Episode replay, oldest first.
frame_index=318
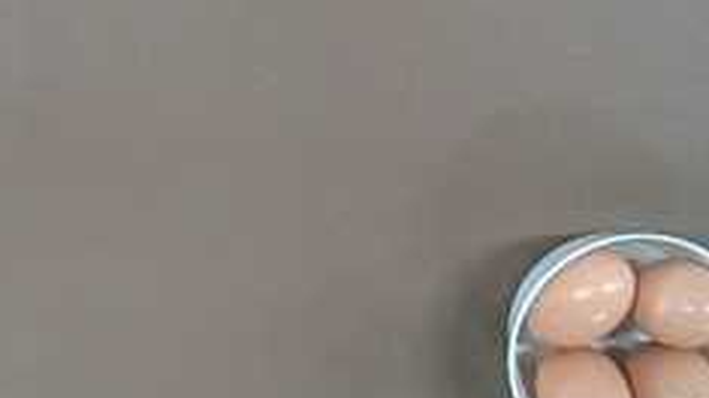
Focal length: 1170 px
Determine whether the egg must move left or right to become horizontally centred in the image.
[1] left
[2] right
1
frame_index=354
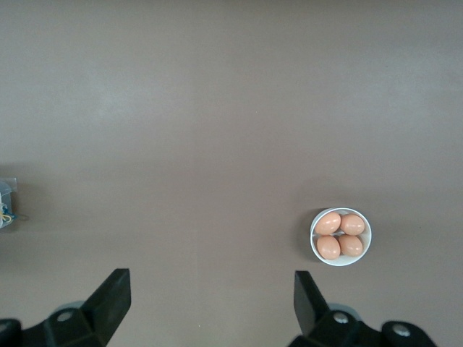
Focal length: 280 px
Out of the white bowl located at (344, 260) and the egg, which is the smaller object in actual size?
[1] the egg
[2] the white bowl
1
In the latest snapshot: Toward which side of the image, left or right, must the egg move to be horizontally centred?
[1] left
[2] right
1
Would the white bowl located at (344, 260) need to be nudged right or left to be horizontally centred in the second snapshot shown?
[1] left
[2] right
1
